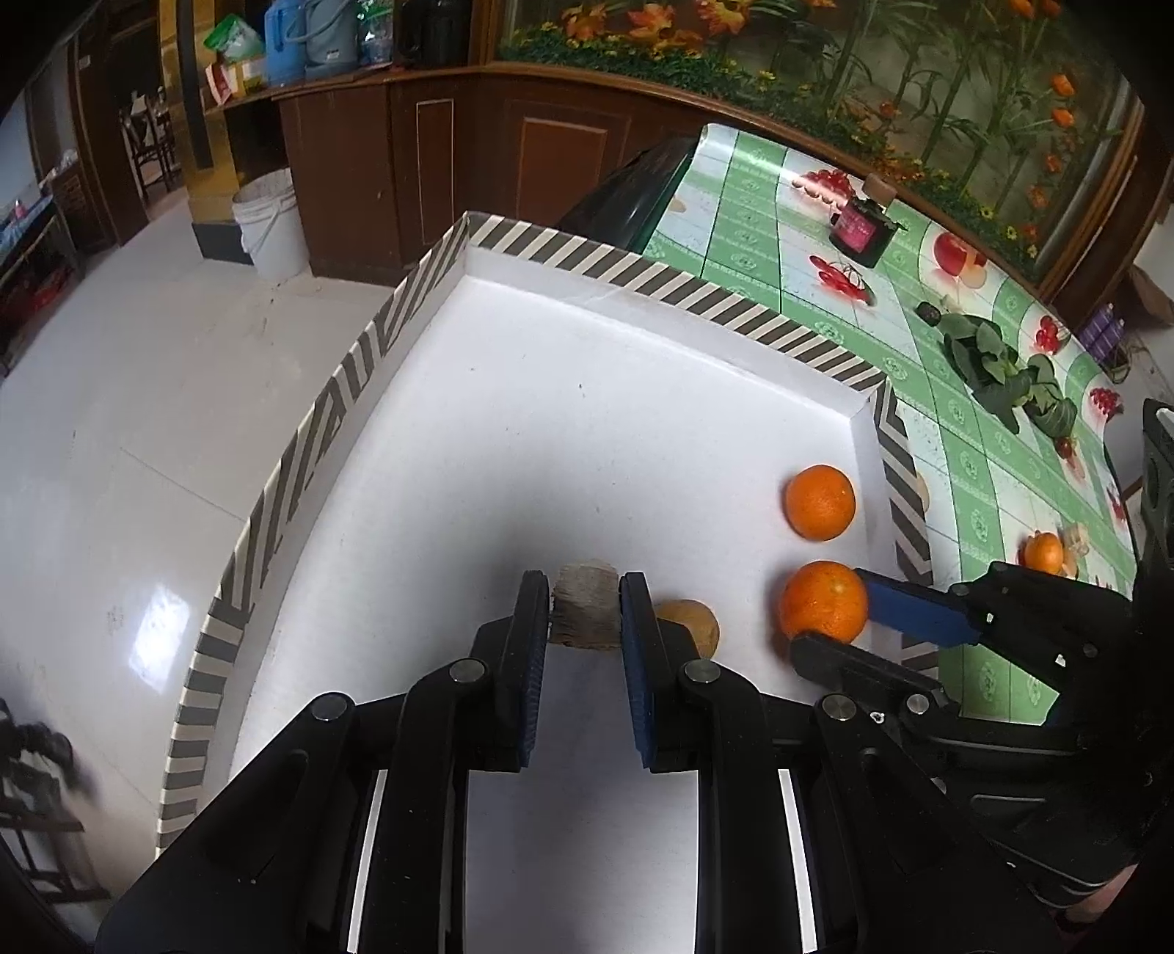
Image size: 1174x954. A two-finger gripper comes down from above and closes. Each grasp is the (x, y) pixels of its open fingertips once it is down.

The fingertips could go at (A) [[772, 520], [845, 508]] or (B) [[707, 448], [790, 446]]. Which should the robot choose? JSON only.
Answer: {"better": "A", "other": "misses"}

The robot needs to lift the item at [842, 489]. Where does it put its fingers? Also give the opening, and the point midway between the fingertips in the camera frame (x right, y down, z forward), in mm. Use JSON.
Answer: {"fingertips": [[778, 459], [843, 563]], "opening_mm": 53, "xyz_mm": [96, 13, 172]}

